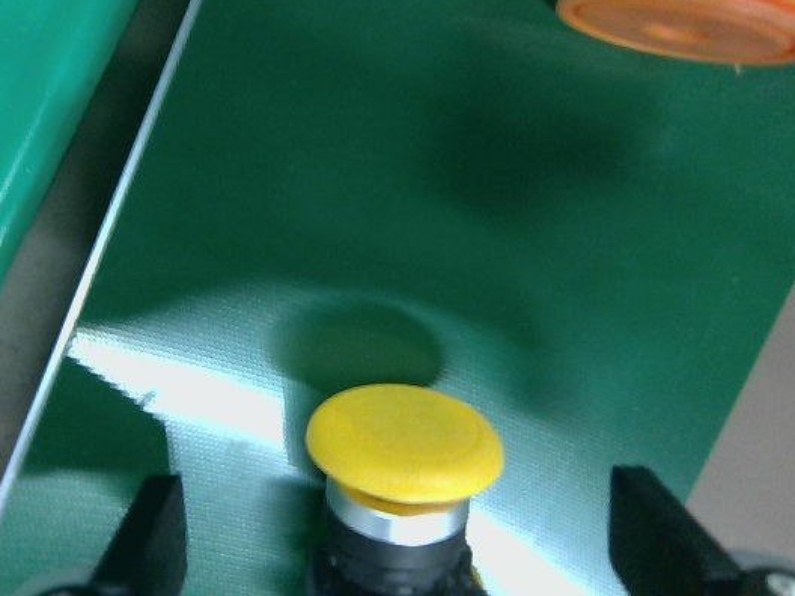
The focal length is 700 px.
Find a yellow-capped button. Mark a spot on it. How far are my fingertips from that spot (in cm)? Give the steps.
Where the fingertips would meet: pixel (391, 487), depth: about 16.0 cm
Yellow-capped button: pixel (402, 444), depth: about 14.0 cm
Forward = object depth - fingertip depth = 14.0 - 16.0 = -2.0 cm
Right of the fingertips: about 0.1 cm
Down from the fingertips: about -1.6 cm
Total distance = sqrt(forward^2 + right^2 + down^2) = sqrt((-2.0)^2 + 0.1^2 + (-1.6)^2) = 2.6 cm
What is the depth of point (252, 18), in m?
0.133
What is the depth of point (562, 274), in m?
0.155
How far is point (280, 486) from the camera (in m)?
0.152
